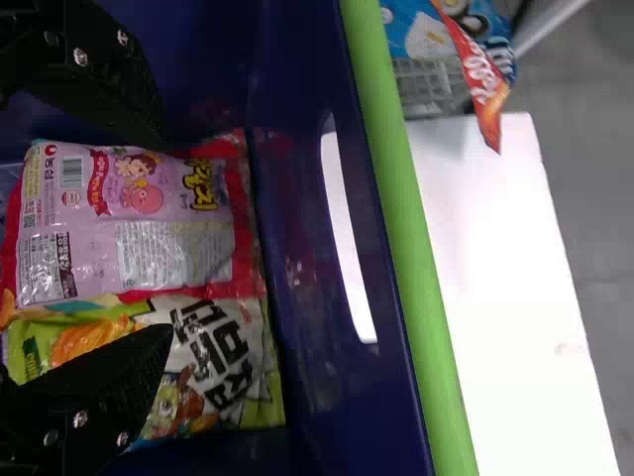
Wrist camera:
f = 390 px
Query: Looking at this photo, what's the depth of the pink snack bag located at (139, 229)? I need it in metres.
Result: 0.351
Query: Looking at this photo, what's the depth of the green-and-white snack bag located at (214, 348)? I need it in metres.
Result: 0.370
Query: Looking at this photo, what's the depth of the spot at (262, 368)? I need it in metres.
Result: 0.382
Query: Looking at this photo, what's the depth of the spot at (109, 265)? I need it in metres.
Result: 0.338
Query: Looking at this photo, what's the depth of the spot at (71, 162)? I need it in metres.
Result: 0.346
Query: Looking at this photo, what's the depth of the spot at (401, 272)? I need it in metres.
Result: 0.141
